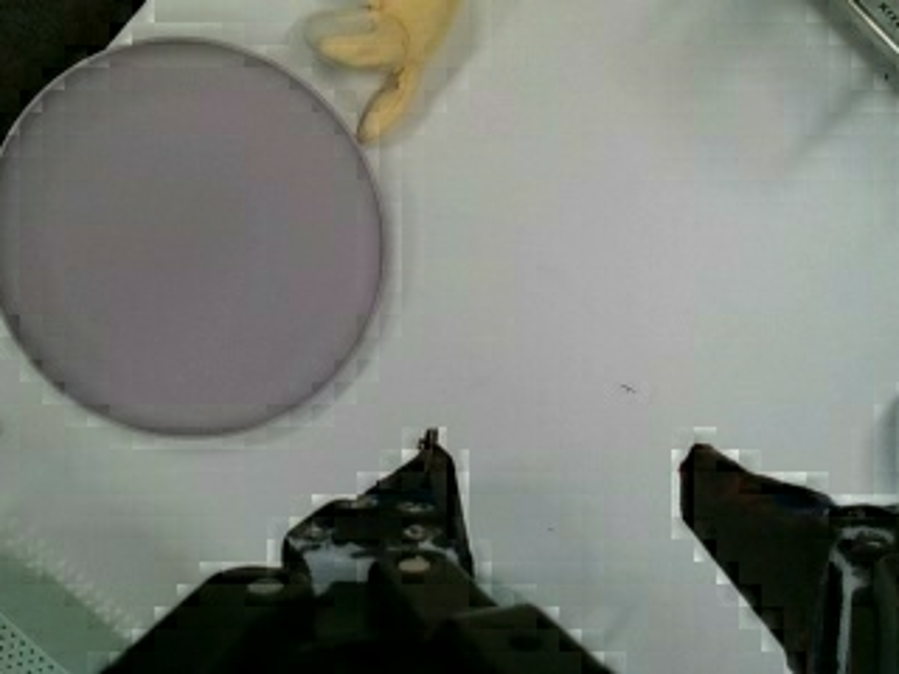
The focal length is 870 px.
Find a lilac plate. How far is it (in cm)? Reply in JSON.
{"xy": [186, 231], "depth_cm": 47.4}
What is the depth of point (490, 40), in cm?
51.3
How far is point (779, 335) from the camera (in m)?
0.511
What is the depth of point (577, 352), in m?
0.507
